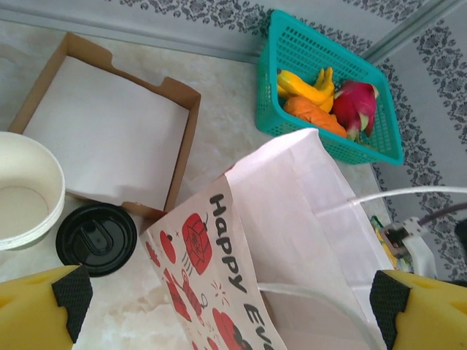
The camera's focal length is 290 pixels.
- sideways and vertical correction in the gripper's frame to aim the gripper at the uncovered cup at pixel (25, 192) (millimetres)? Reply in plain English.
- Aligning the claw with the uncovered cup at pixel (25, 192) in the gripper's frame takes 222 millimeters left and 78 millimeters down.
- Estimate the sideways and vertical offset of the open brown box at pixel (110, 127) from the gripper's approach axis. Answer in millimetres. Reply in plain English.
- Aligning the claw with the open brown box at pixel (110, 127) in the tool frame takes 177 millimeters left and 47 millimeters down.
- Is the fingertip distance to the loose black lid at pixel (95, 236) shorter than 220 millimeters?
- no
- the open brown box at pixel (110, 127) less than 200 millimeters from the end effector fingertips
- no
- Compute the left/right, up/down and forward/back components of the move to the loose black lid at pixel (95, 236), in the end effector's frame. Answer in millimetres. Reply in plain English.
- Using the gripper's own axes, the move from the fingertips to the loose black lid at pixel (95, 236) is 168 millimeters left, 151 millimeters down and 218 millimeters forward.
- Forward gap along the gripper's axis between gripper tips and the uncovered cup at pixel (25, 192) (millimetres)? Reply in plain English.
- Moving straight along its axis, the tool tip reaches the level of the uncovered cup at pixel (25, 192) after 199 millimeters.
